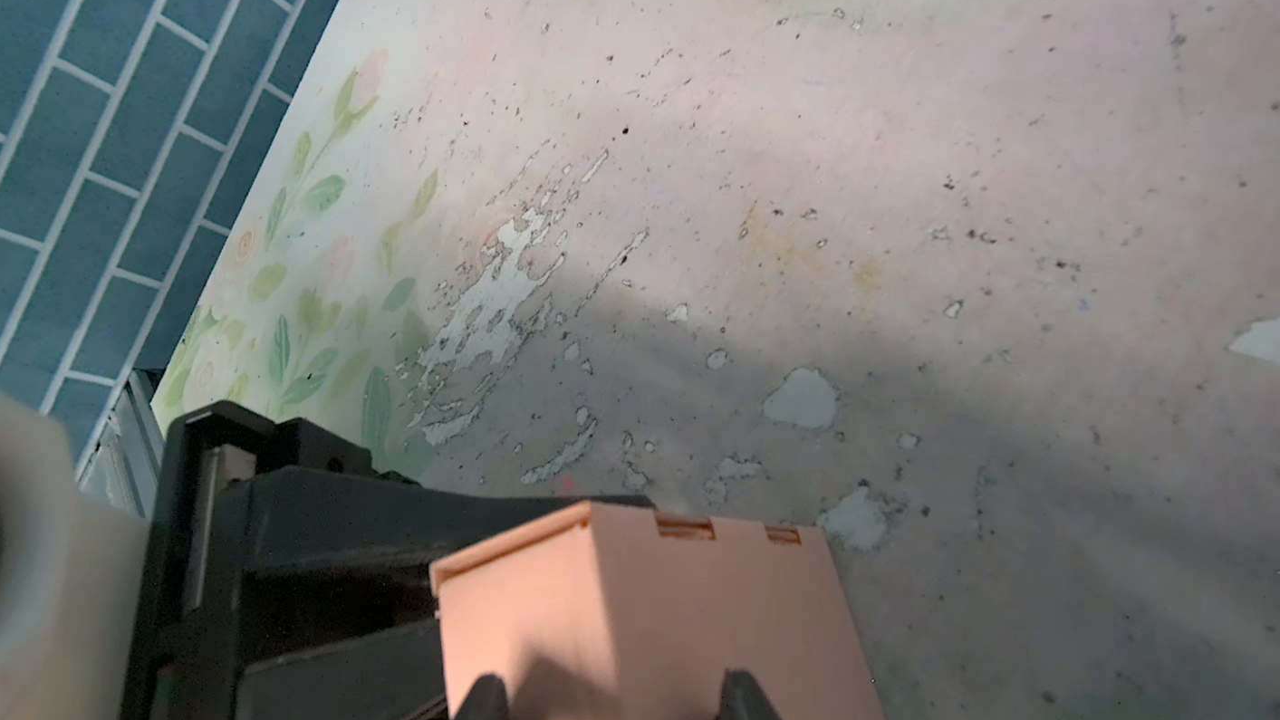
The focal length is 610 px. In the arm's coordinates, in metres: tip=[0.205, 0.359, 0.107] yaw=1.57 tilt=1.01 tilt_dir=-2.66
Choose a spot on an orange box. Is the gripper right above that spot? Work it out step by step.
Orange box: pixel (606, 607)
Where the gripper would land: (600, 706)
Error right in the picture ≈ 0.006 m
Error up in the picture ≈ 0.013 m
Picture right, in the arm's axes = (cos(yaw), sin(yaw)) = (cos(1.57), sin(1.57)) = (0.001, 1.000)
Picture up, in the arm's axes = (-sin(yaw), cos(yaw)) = (-1.000, 0.001)
Move = error right × picture right + error up × picture up = 0.006 × (0.001, 1.000) + 0.013 × (-1.000, 0.001) = (-0.013, 0.006) m
Goal = tip + move = (0.205, 0.359) + (-0.013, 0.006) = (0.192, 0.365) m
Distance to move = √((-0.013)² + 0.006²) = 0.014 m
Lined up (within 0.02 m)? 0.014 < 0.02, so yes
